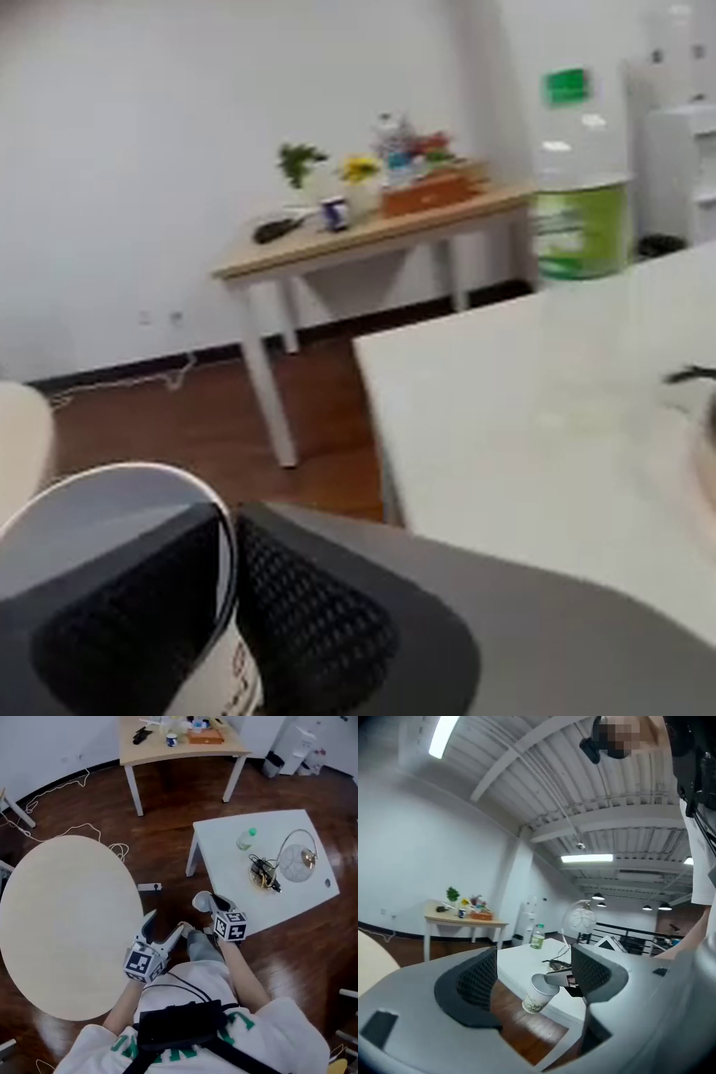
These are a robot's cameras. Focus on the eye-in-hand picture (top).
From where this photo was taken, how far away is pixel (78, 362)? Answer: Roughly 88.8 inches
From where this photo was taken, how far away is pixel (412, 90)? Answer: Roughly 72.0 inches
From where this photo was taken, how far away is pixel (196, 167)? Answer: Roughly 72.2 inches
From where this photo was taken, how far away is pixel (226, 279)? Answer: Roughly 43.6 inches
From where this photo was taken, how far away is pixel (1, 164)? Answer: Roughly 62.8 inches
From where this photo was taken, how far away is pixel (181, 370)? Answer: Roughly 91.2 inches
